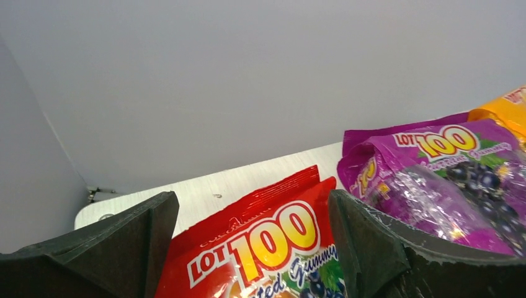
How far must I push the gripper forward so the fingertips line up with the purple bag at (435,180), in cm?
approximately 1.8 centimeters
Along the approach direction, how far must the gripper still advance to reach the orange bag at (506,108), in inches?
approximately 4.2 inches
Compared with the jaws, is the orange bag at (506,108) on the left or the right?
right
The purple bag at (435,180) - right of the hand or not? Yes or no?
yes
